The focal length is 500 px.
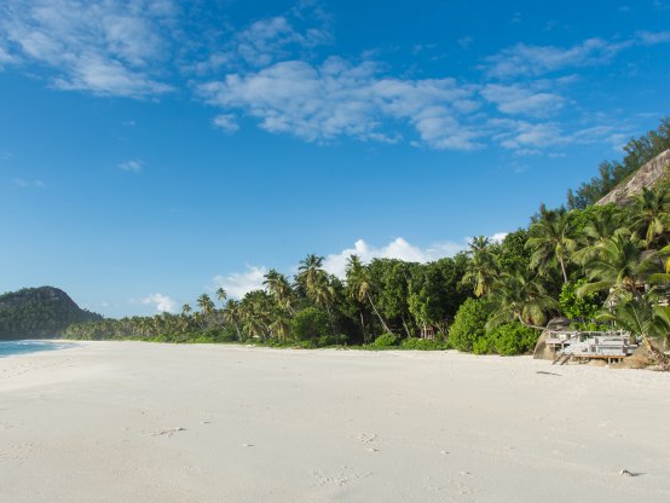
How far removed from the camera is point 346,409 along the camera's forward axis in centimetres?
1015

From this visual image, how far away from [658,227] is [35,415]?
1497 inches

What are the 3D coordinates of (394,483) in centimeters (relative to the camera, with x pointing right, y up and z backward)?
(64, -251, -537)

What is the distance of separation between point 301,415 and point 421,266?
131 feet

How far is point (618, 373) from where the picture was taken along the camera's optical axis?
1771cm

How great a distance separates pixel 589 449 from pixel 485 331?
27.3 m

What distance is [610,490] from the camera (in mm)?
5306

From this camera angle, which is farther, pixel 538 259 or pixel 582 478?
pixel 538 259

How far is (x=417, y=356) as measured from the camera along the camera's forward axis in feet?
107

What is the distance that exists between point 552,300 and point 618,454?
28.3 metres

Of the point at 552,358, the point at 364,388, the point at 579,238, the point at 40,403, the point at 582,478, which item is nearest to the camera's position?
the point at 582,478

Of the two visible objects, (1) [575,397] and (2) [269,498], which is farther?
(1) [575,397]

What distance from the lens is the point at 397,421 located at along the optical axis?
8.79 metres

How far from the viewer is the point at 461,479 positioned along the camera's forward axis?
5542mm

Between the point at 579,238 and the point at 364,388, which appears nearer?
the point at 364,388

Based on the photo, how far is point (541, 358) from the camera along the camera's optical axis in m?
26.3

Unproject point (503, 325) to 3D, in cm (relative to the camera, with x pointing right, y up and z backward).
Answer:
(1041, -477, -3269)

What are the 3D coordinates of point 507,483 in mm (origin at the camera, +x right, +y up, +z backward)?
(1822, -2488, -5456)

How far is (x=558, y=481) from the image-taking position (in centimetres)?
555

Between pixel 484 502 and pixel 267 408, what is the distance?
6107mm

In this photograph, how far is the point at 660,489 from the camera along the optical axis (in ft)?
17.7

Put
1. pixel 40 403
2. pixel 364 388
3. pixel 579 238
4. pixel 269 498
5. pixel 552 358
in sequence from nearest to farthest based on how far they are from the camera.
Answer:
pixel 269 498
pixel 40 403
pixel 364 388
pixel 552 358
pixel 579 238

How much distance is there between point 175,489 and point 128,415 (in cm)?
498
